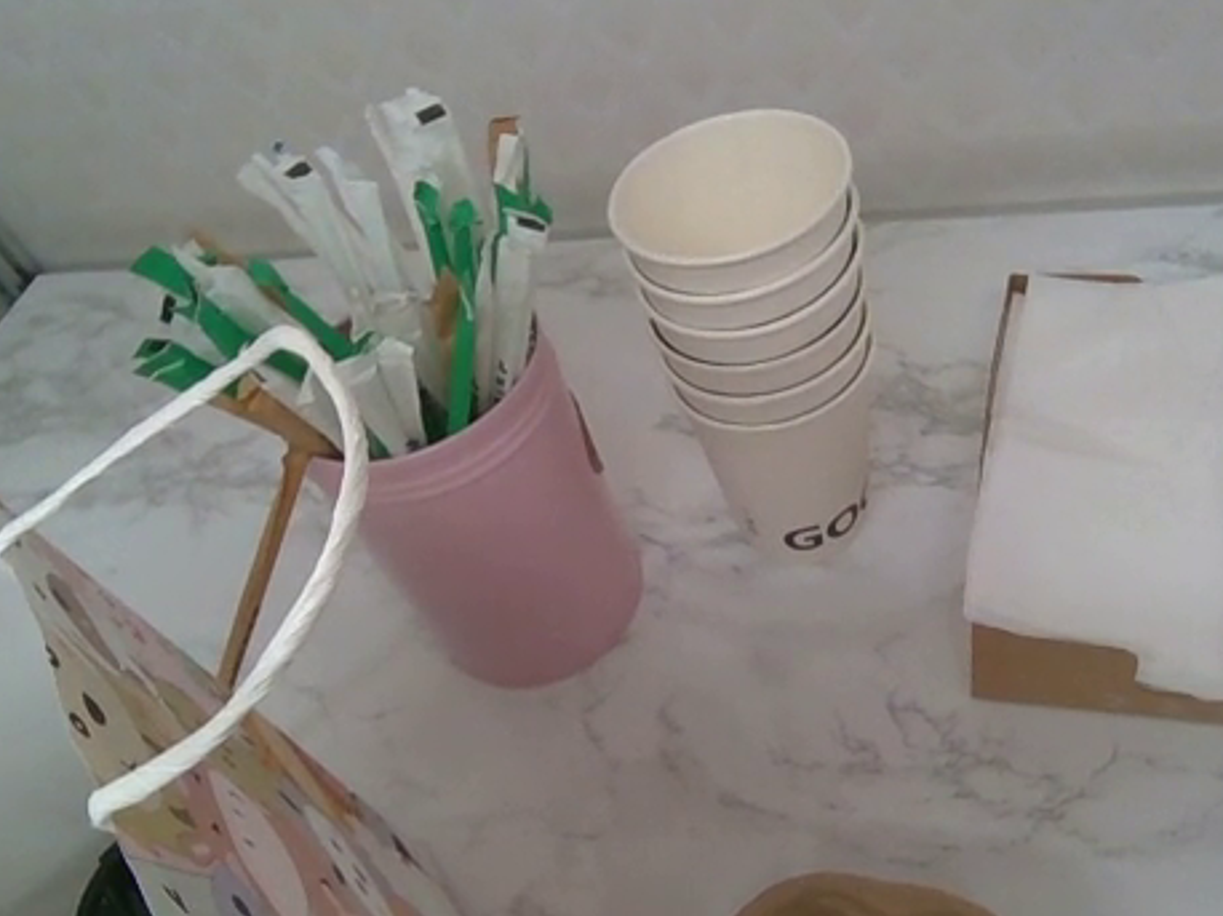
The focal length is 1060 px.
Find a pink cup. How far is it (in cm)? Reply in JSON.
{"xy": [498, 524], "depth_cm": 41.3}
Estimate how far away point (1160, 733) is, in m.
0.42
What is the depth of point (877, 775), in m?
0.44
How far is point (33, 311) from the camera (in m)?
0.79
